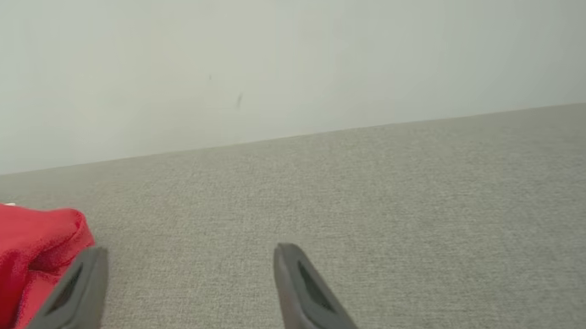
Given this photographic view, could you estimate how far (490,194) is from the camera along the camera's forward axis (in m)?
0.276

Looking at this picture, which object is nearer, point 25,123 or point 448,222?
point 448,222

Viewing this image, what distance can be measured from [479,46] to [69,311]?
562 mm

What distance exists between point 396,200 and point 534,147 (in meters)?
0.123

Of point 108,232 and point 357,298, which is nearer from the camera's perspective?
point 357,298

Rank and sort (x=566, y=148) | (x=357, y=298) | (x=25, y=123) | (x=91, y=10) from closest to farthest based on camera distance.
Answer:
(x=357, y=298)
(x=566, y=148)
(x=91, y=10)
(x=25, y=123)

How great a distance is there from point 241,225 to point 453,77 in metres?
0.392

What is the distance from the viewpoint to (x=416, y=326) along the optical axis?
18.6cm

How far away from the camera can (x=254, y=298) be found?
207mm

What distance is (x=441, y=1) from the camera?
1.744 ft

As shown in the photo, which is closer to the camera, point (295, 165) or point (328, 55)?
point (295, 165)

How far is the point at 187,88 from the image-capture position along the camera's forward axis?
1.860ft

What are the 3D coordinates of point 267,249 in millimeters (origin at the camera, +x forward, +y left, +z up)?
(242, 14, -50)

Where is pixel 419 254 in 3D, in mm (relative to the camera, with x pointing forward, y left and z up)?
(229, -67, -49)

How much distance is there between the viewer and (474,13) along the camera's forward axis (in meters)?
0.536

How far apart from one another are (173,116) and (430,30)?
0.330m

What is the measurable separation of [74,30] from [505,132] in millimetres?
505

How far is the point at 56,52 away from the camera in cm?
54.6

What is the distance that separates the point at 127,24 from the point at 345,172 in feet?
1.231

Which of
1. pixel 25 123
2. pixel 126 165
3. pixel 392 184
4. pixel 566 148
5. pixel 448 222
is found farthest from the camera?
pixel 25 123

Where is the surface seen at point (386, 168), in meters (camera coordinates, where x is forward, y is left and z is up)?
(0.322, -0.067, -0.005)

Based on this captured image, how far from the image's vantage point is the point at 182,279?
0.733 feet

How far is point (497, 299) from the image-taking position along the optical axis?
198 mm
